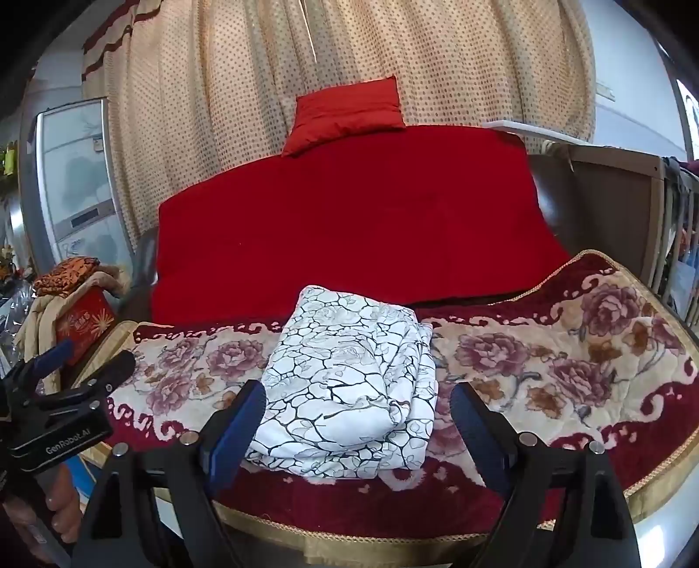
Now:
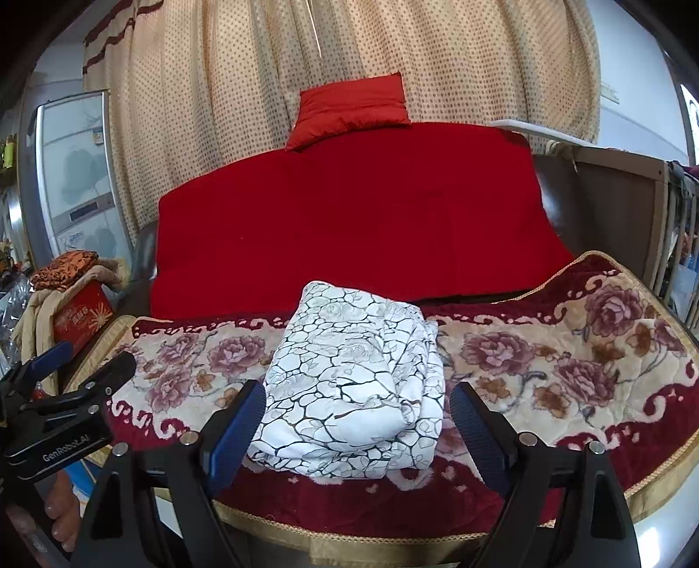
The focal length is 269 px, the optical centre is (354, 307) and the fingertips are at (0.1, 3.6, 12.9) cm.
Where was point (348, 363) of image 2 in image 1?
[339, 365]
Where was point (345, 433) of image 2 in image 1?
[334, 433]
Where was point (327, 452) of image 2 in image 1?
[318, 452]
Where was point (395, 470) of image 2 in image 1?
[387, 471]
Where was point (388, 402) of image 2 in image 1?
[377, 403]
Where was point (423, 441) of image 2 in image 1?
[413, 441]
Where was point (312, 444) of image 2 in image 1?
[303, 444]
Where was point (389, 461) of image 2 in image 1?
[380, 461]
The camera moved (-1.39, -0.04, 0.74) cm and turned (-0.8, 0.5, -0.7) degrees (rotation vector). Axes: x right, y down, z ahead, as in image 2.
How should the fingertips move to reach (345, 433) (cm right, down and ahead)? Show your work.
In image 1: (334, 433)
Lens distortion: small
Corrected for the turn = (334, 433) rotated by (0.8, -0.5, 0.7) degrees = (330, 428)
Parallax in x = 330 - 345 = -15 px
Pixels from centre = 330 - 354 = -24 px
Depth = (focal length * move right - pixels from centre * move ahead) / parallax = (269 * (-1.39) - (-24) * 0.74) / (-15) = (-373.91 - (-17.76)) / (-15) = -356.15 / (-15) = 23.7 cm
Right of the camera ~ -0.8 cm
Down from the camera ~ 11.9 cm
From the fingertips = (right, down, depth) - fingertips = (-0.8, 11.9, 23.7) - (0.1, 3.6, 12.9) = (-0.9, 8.3, 10.8) cm
Between the fingers? no
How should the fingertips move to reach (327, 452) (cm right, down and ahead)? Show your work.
In image 1: (318, 452)
Lens distortion: too large to triangulate
Depth by eye ~ 24.3 cm
Right of the camera ~ -2.7 cm
Down from the camera ~ 14.6 cm
From the fingertips = (right, down, depth) - fingertips = (-2.7, 14.6, 24.3) - (0.1, 3.6, 12.9) = (-2.8, 11.0, 11.4) cm
Between the fingers? no
